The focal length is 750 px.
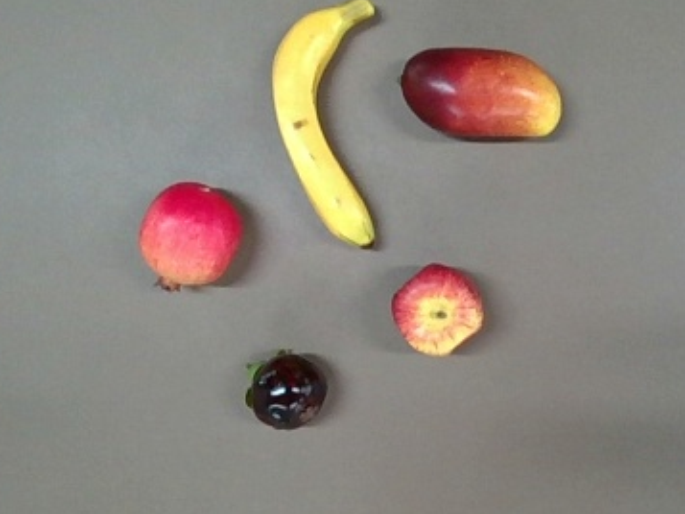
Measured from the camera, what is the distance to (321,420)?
631 mm

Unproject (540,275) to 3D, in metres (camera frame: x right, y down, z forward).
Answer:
(0.162, 0.015, 0.596)

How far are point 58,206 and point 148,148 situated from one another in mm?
92

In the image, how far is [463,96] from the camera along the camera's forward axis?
0.55m

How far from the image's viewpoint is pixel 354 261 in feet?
2.04

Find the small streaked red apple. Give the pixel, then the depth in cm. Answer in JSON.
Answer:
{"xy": [436, 311], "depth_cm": 54.8}

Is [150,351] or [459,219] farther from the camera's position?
[150,351]

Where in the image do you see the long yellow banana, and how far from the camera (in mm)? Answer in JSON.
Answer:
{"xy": [311, 129], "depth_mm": 587}

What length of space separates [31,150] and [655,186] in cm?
51.4

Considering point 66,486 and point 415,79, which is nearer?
point 415,79

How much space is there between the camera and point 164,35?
0.64 m

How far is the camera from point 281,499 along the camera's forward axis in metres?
0.64

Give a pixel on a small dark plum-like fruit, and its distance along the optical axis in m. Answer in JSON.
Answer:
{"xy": [288, 392], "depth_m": 0.585}

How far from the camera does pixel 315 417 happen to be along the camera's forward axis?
632 millimetres

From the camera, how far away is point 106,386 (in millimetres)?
661

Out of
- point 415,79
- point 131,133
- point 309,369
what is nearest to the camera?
point 415,79

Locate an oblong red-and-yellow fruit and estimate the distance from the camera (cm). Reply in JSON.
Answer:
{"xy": [482, 94], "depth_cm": 54.6}

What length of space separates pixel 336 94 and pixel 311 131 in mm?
50

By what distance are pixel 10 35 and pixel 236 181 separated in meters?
0.22

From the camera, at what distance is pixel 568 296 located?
0.59m

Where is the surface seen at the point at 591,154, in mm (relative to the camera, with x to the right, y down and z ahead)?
(200, -83, 585)

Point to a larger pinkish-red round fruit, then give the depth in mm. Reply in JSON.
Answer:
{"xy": [190, 236], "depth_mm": 575}
